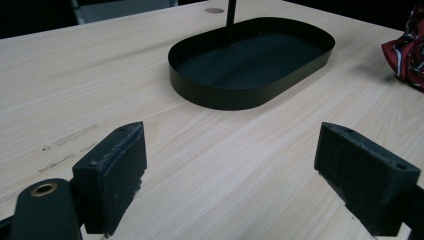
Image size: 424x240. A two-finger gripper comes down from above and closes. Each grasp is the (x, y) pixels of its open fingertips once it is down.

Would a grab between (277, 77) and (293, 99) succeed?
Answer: Yes

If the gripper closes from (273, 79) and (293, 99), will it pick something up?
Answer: Yes

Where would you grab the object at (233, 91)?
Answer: [[265, 81], [288, 107]]

